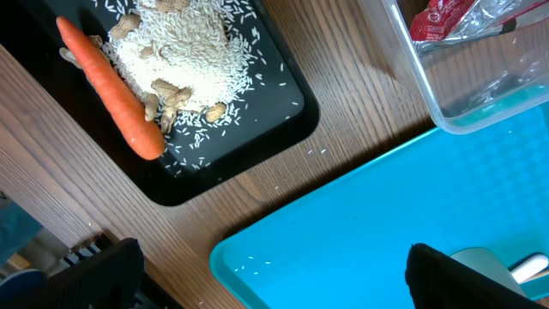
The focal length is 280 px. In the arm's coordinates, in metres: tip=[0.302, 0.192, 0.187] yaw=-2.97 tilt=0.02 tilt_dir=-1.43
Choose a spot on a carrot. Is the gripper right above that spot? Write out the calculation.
Carrot: pixel (141, 133)
Going straight down, the gripper lands at: (274, 104)
Gap right in the picture ≈ -0.122 m
Gap up in the picture ≈ -0.021 m
Picture right, in the arm's axes = (cos(yaw), sin(yaw)) = (cos(-2.97), sin(-2.97)) = (-0.985, -0.171)
Picture up, in the arm's axes = (-sin(yaw), cos(yaw)) = (0.171, -0.985)
Move = gap right × picture right + gap up × picture up = -0.122 × (-0.985, -0.171) + (-0.021) × (0.171, -0.985) = (0.117, 0.042) m
Goal = tip + move = (0.302, 0.192) + (0.117, 0.042) = (0.419, 0.234) m
Length of the move = √(0.117² + 0.042²) = 0.124 m
Lined up (within 0.02 m)? 0.124 ≥ 0.02, so no
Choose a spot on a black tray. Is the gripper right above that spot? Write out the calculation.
Black tray: pixel (277, 123)
Going straight down, the gripper lands at: (274, 104)
Gap right in the picture ≈ 0.003 m
Gap up in the picture ≈ -0.019 m
Picture right, in the arm's axes = (cos(yaw), sin(yaw)) = (cos(-2.97), sin(-2.97)) = (-0.985, -0.171)
Picture up, in the arm's axes = (-sin(yaw), cos(yaw)) = (0.171, -0.985)
Move = gap right × picture right + gap up × picture up = 0.003 × (-0.985, -0.171) + (-0.019) × (0.171, -0.985) = (-0.006, 0.018) m
Goal = tip + move = (0.302, 0.192) + (-0.006, 0.018) = (0.296, 0.210) m
Length of the move = √((-0.006)² + 0.018²) = 0.019 m
Lined up (within 0.02 m)? 0.019 < 0.02, so yes
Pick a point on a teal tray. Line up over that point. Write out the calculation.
Teal tray: pixel (450, 193)
Going straight down, the gripper lands at: (274, 104)
Gap right in the picture ≈ 0.199 m
Gap up in the picture ≈ -0.097 m
Picture right, in the arm's axes = (cos(yaw), sin(yaw)) = (cos(-2.97), sin(-2.97)) = (-0.985, -0.171)
Picture up, in the arm's axes = (-sin(yaw), cos(yaw)) = (0.171, -0.985)
Move = gap right × picture right + gap up × picture up = 0.199 × (-0.985, -0.171) + (-0.097) × (0.171, -0.985) = (-0.213, 0.062) m
Goal = tip + move = (0.302, 0.192) + (-0.213, 0.062) = (0.089, 0.254) m
Length of the move = √((-0.213)² + 0.062²) = 0.222 m
Already lined up (within 0.02 m)? 0.222 ≥ 0.02, so no
